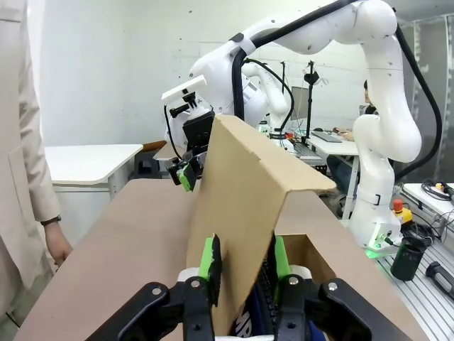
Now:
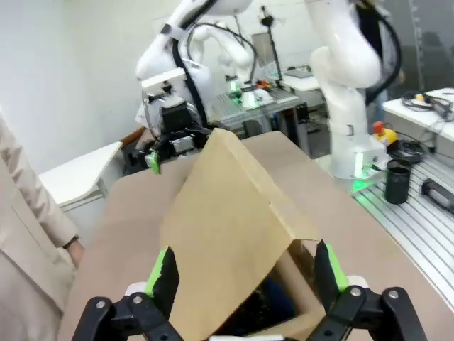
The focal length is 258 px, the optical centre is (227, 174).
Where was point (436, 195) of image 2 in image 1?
[441, 279]
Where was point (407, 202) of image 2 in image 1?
[412, 280]
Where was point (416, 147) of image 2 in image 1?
[428, 231]
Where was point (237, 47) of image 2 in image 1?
[278, 93]
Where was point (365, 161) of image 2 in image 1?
[380, 233]
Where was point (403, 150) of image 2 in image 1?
[415, 231]
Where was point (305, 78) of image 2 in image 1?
[331, 142]
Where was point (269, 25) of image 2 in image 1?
[311, 82]
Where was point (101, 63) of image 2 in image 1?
[141, 66]
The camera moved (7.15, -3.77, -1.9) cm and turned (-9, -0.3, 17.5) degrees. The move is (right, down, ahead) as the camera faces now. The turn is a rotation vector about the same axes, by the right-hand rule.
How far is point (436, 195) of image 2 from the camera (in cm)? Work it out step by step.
Match in image 1: (441, 279)
Lens distortion: too large to triangulate
Estimated depth ≈ 52.7 cm
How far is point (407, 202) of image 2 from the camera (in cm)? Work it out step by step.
Match in image 1: (412, 280)
Lens distortion: too large to triangulate
Estimated depth ≈ 58.5 cm
